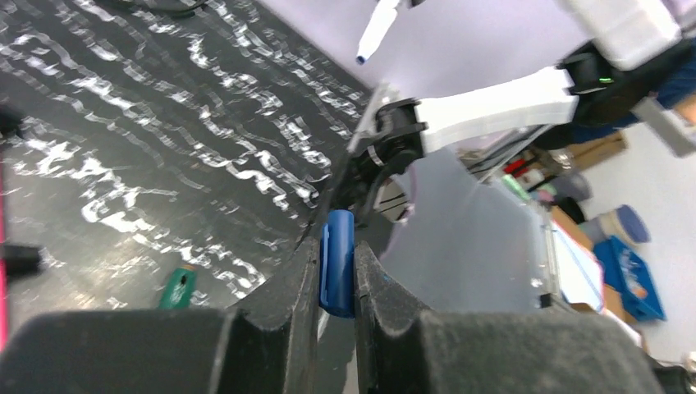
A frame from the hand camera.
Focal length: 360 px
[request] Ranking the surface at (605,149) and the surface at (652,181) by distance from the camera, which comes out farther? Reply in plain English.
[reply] Between the surface at (605,149) and the surface at (652,181), the object deeper in the scene is the surface at (605,149).
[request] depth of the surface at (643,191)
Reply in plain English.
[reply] The camera sees the surface at (643,191) at a depth of 234.5 cm.
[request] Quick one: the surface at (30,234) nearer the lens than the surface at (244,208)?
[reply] Yes
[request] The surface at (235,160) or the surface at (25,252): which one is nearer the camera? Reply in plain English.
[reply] Depth-wise, of the surface at (235,160) and the surface at (25,252), the nearer is the surface at (25,252).
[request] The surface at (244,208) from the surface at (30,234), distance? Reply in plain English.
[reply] Measured point to point, the surface at (244,208) and the surface at (30,234) are 21.1 cm apart.
